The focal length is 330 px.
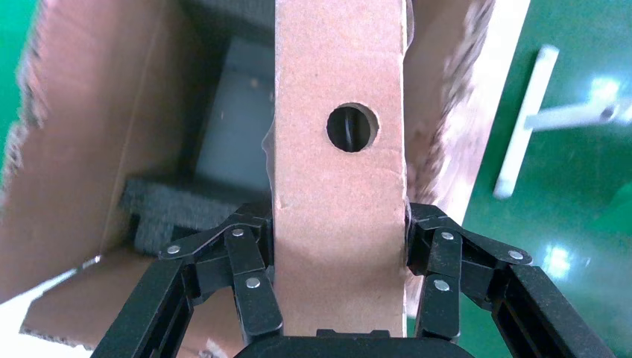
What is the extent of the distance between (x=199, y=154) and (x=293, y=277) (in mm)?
408

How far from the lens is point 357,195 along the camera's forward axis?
0.128 m

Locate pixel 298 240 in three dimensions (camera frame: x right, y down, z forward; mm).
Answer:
(-8, 23, 127)

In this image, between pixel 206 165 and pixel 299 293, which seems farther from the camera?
pixel 206 165

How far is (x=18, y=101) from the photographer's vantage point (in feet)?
1.442

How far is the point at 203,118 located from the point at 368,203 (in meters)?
0.418

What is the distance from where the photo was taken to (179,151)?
0.479 meters

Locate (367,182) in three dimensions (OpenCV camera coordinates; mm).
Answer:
(20, 0, 128)

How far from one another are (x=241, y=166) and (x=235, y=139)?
0.135 ft

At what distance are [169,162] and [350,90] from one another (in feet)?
1.323

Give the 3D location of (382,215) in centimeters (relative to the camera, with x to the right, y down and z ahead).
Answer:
(2.5, 1.3, 12.9)

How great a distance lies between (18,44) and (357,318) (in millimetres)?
565

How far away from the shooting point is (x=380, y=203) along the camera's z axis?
0.128 meters

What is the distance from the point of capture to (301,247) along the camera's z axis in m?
0.127

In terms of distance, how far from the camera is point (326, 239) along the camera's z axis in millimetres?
127

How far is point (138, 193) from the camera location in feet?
1.266

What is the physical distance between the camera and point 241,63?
1.552ft

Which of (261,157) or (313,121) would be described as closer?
(313,121)

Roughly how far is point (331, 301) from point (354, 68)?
92 millimetres

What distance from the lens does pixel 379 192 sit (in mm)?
128

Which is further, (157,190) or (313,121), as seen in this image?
(157,190)
